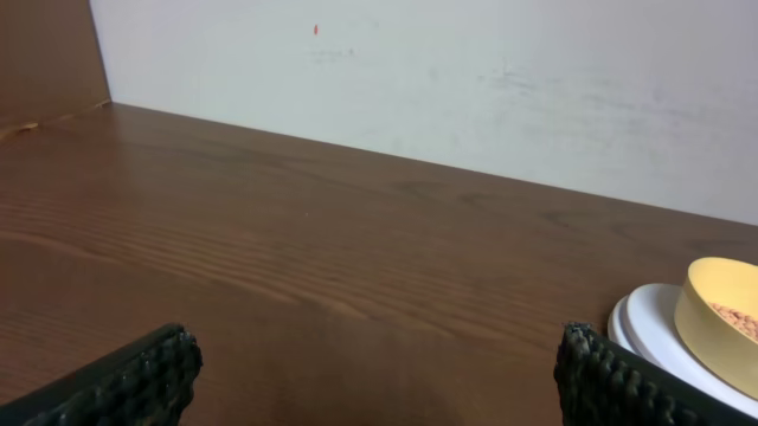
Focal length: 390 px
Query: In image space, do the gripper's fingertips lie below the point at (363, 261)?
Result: yes
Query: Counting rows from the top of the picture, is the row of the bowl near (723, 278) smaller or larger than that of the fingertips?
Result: smaller
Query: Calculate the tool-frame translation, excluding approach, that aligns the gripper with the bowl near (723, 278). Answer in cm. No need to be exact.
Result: right by 28 cm; down by 12 cm
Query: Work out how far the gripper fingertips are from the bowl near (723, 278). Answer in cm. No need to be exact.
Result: 36 cm
